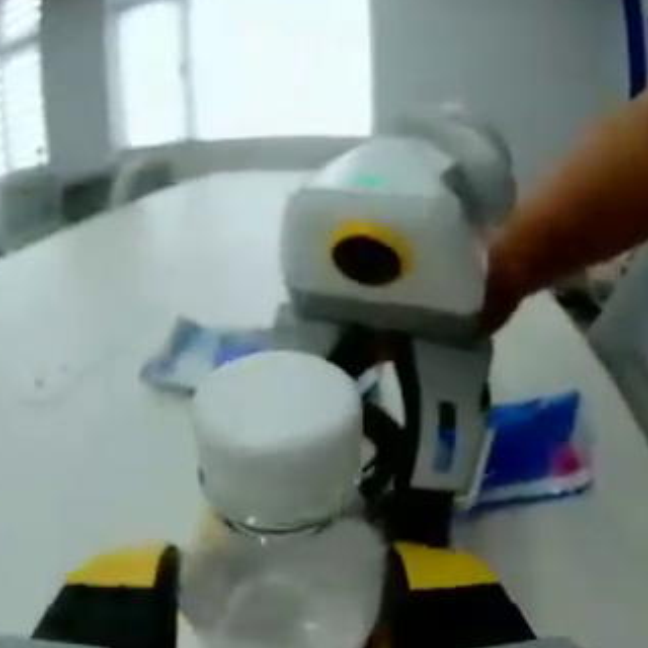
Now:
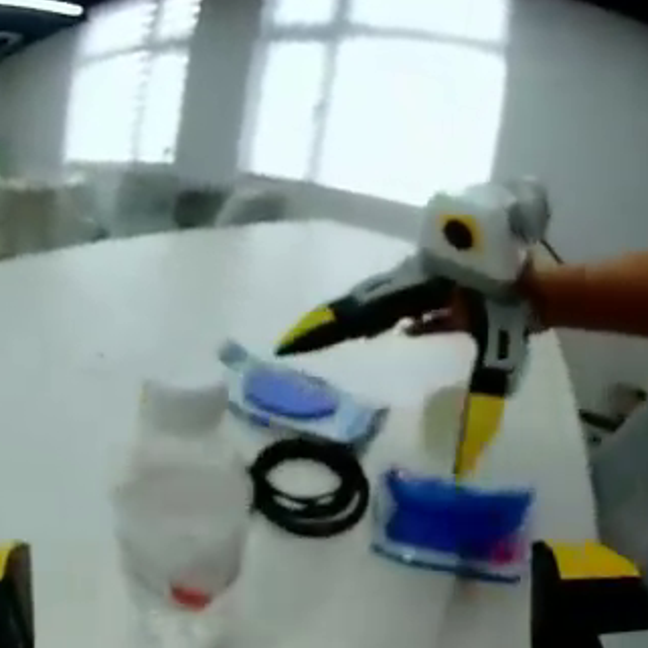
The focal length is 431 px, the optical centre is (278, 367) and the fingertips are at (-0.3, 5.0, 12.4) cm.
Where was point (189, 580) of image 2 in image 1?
out of view
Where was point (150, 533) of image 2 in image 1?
out of view
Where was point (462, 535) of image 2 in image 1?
[520, 460]
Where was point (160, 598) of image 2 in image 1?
out of view
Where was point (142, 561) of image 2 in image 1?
out of view
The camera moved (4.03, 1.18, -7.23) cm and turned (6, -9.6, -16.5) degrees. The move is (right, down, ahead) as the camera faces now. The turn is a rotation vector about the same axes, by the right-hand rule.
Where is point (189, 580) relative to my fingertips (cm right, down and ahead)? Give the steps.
Same point in image 1: out of view, so can't triangulate
Depth by eye ≈ 16.4 cm
Right of the camera ≈ -3.8 cm
Down from the camera ≈ 9.0 cm
From the fingertips = (right, down, depth) - fingertips = (-3.8, 9.0, 16.4) - (-0.3, 5.0, 12.4) = (-3.5, 4.0, 4.0) cm
Is that point where the fingertips would close? no
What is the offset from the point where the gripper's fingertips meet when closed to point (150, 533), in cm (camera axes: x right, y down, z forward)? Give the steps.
Same point in image 1: out of view, so can't triangulate
Depth by eye ≈ 15.6 cm
Right of the camera ≈ -5.1 cm
Down from the camera ≈ 6.6 cm
From the fingertips = (right, down, depth) - fingertips = (-5.1, 6.6, 15.6) - (-0.3, 5.0, 12.4) = (-4.8, 1.6, 3.2) cm
Is that point where the fingertips would close? no
